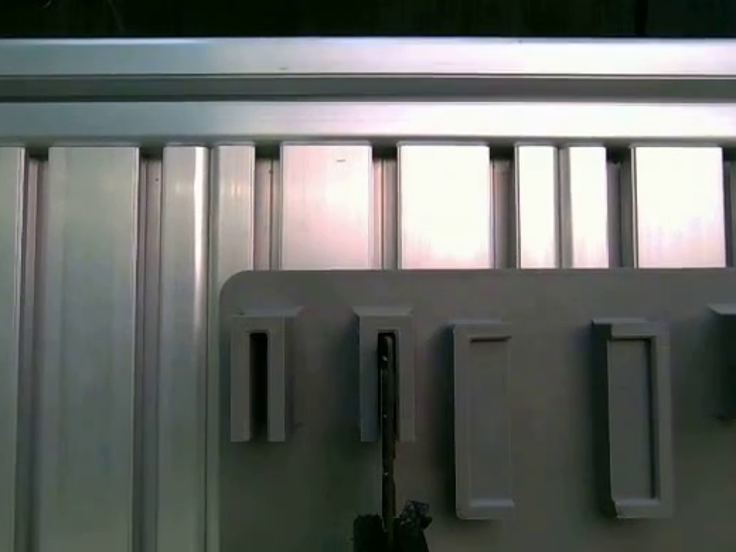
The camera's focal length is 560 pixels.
How far does the surface at (x=188, y=408) lie from the point of view of this shot in meters? Round it.
Answer:
0.18
Where along the depth axis is the surface at (x=365, y=173), counting from the camera in meters? Round it.
Answer:
0.19
Quick one: depth of the surface at (x=646, y=497) in meters? Round it.
Answer:
0.17
Give me the range from the camera to the surface at (x=266, y=255). Report lengths in meters. Round it.
Answer:
0.19
The surface at (x=323, y=230) is how far from the surface at (x=398, y=44) in meters? Round it.
Answer:
0.07
Q: distance between the surface at (x=394, y=68) and the surface at (x=188, y=408) in meters? Round it.
Answer:
0.13
